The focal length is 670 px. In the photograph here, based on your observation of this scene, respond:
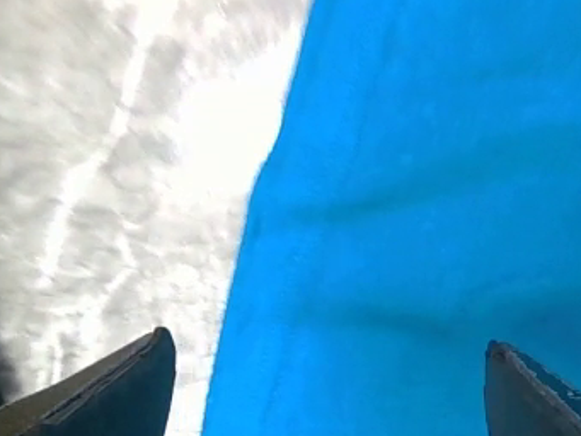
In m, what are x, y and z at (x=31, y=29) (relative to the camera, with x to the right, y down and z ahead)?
(-0.088, -0.064, 0.243)

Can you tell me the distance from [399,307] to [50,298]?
127mm

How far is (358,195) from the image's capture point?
0.704ft

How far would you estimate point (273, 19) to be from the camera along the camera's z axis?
0.220 metres

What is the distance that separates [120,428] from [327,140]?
124mm

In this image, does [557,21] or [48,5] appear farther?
[48,5]

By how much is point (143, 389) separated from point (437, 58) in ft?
0.437

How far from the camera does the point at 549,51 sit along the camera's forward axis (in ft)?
0.642

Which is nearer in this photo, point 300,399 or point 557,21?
point 557,21

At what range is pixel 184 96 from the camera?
23.0cm

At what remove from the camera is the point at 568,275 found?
0.197 m

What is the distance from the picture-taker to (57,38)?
241 millimetres

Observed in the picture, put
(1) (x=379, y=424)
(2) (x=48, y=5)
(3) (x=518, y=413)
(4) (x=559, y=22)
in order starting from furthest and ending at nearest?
(2) (x=48, y=5)
(1) (x=379, y=424)
(4) (x=559, y=22)
(3) (x=518, y=413)

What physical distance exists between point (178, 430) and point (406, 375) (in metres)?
0.086

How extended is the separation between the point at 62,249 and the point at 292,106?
3.87 inches

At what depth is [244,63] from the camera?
0.223 meters

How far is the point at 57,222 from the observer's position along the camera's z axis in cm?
24.6

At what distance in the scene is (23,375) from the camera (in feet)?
0.834

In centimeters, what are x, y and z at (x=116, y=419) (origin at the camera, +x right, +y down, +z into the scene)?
(-3.0, 3.5, 11.5)

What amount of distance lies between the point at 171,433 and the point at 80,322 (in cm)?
5.2

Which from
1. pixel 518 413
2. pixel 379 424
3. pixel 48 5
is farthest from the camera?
pixel 48 5

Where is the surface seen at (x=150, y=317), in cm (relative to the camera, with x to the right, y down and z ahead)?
(-4.9, 3.5, 23.8)

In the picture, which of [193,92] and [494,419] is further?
[193,92]
